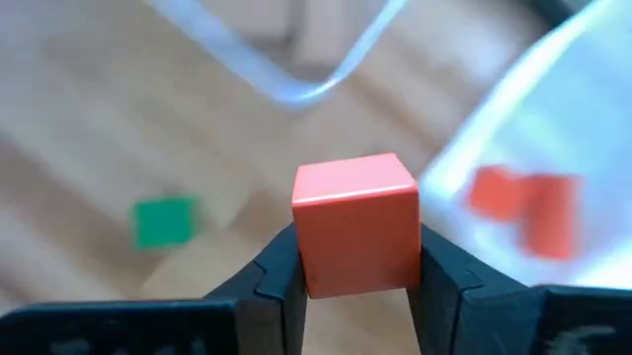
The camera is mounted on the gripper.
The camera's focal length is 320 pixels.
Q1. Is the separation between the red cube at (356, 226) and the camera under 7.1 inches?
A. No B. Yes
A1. B.

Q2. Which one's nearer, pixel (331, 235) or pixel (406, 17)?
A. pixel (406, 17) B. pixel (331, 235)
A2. B.

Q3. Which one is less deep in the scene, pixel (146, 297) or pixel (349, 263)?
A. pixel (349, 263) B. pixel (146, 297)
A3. A.

